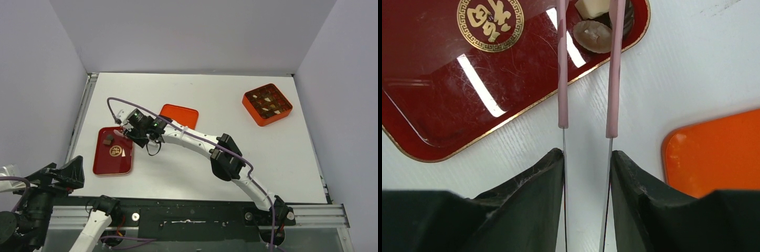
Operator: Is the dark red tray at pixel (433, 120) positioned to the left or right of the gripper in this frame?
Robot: Left
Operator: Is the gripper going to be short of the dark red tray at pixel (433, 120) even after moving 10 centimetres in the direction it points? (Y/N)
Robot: N
